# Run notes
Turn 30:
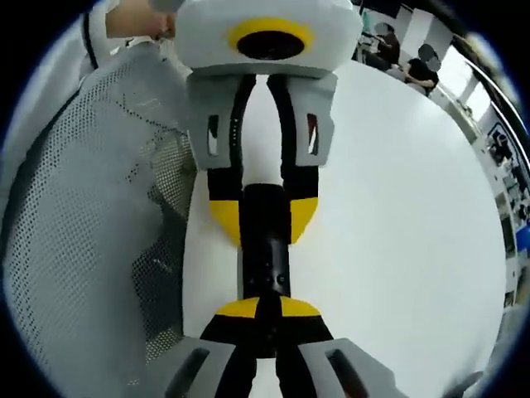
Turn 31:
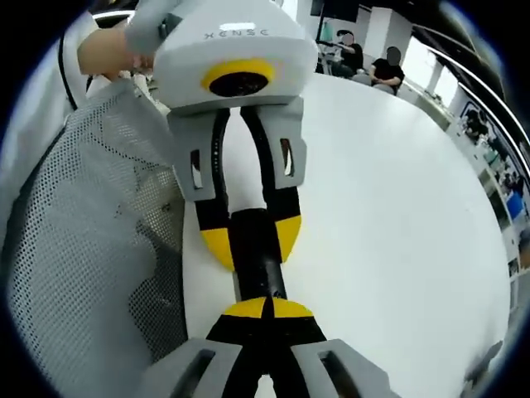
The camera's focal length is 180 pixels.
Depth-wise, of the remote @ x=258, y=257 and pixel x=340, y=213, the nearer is the remote @ x=258, y=257.
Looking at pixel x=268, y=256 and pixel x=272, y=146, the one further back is pixel x=268, y=256.
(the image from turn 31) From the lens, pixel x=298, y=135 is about 0.112 m away.
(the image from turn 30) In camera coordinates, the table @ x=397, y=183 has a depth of 0.189 m.
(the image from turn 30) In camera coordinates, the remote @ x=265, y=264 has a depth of 0.133 m.
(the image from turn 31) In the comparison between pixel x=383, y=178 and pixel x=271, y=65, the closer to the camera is pixel x=271, y=65.
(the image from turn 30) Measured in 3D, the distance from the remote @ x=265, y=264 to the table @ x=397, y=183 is 0.208 m.
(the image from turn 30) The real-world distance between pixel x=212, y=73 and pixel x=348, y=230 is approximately 0.173 m.
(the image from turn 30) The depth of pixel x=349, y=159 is 0.196 m.
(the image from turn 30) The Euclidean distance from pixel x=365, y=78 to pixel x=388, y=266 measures 0.521 m.
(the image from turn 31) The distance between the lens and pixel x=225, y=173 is 0.211 m.
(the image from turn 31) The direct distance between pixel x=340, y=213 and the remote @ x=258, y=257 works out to 0.109 m.
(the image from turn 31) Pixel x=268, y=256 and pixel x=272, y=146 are 0.090 m apart.
